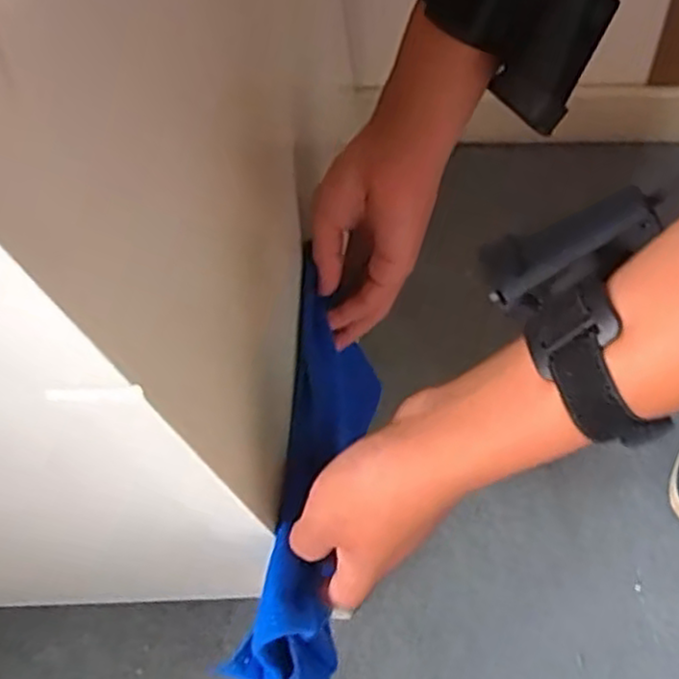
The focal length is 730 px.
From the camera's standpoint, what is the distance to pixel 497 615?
2.108 feet

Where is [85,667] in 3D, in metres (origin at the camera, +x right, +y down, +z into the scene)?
(-0.218, 0.294, 0.670)

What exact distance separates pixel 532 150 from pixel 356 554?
0.66m

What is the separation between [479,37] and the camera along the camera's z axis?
386 millimetres

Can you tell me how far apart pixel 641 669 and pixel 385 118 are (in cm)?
51.2

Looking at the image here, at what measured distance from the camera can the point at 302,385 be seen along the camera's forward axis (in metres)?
0.44

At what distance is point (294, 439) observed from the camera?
1.384 feet

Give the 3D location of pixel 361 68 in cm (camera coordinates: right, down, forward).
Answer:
(3.1, -27.3, 78.1)

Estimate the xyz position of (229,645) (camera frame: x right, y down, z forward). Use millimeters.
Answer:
(-93, 277, 657)

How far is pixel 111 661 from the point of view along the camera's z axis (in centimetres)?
66.6

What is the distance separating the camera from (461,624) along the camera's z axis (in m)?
0.65

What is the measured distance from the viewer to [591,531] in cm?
65.7

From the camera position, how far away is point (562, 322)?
0.25 metres

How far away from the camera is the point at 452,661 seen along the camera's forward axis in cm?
62.8
